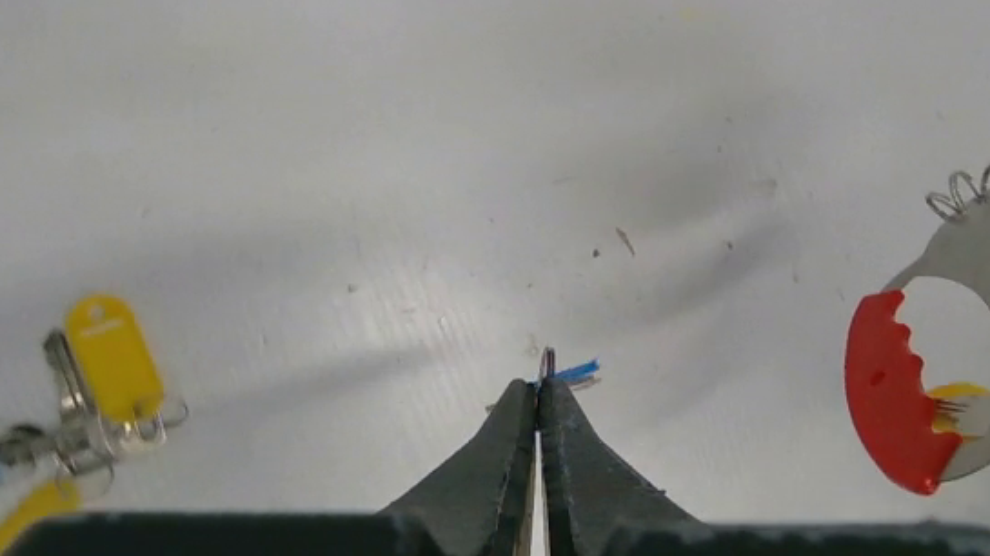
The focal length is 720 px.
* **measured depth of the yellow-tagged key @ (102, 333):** 26 cm.
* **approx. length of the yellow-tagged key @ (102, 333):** 5 cm.
